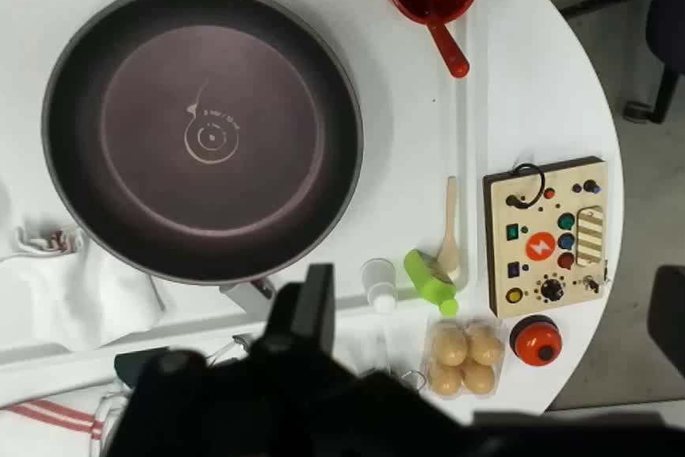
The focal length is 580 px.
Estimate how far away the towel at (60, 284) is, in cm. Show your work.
Real span ≈ 15.8 cm
Endpoints: (13, 253), (131, 332)
Apparent span = sqrt((131 - 13)^2 + (332 - 253)^2) = 142 px
Distance = focal length * real span / apparent span = 580 * 15.8 / 142 = 64.5 cm
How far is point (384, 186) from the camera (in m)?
0.689
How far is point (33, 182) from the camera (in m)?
0.626
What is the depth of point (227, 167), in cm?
64.6
